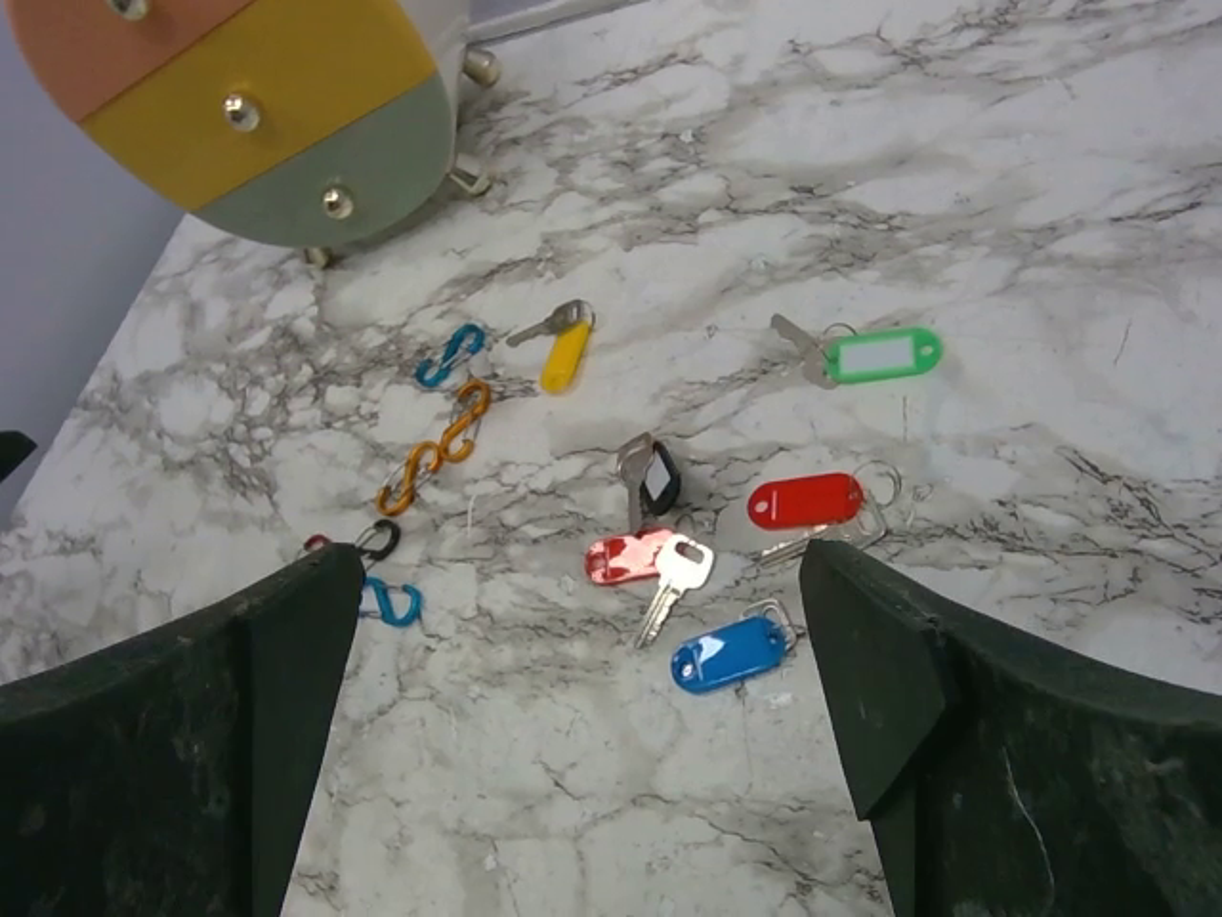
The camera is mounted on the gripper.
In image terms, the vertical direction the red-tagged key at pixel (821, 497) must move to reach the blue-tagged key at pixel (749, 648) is down.
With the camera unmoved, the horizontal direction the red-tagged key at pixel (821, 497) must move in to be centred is left.
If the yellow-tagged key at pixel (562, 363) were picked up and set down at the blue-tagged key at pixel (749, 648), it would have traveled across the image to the right.
